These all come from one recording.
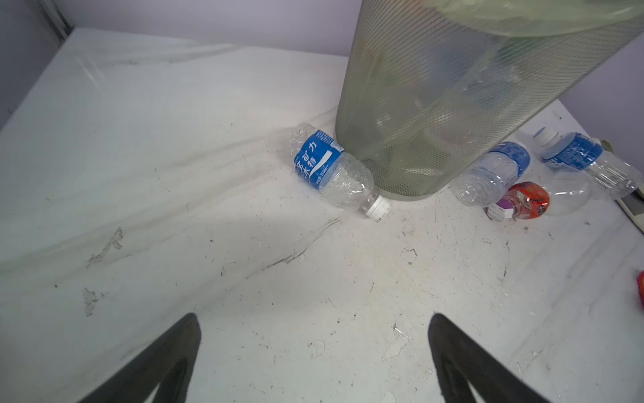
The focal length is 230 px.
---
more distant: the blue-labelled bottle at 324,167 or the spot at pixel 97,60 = spot at pixel 97,60
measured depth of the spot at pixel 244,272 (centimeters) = 27.1
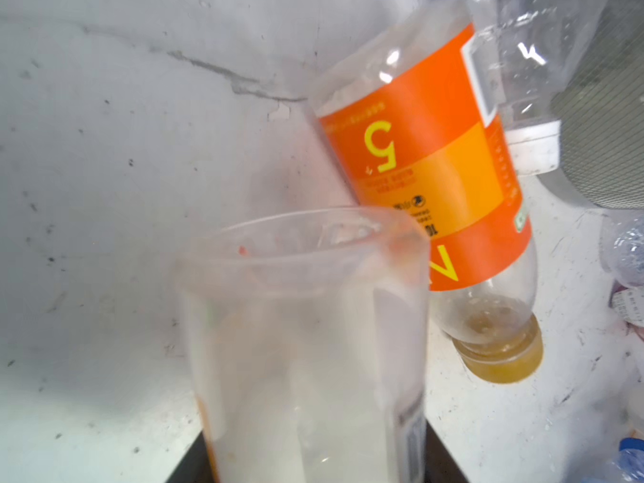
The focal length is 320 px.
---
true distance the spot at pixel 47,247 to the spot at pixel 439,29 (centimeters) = 13.6
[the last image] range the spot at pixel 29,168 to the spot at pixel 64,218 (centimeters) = 1.7
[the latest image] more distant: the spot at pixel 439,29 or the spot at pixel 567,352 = spot at pixel 567,352
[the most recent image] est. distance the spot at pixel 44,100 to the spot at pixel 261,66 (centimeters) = 7.3
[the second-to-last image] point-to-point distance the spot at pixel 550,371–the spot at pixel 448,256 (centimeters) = 15.8
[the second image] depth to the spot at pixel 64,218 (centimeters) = 10.4
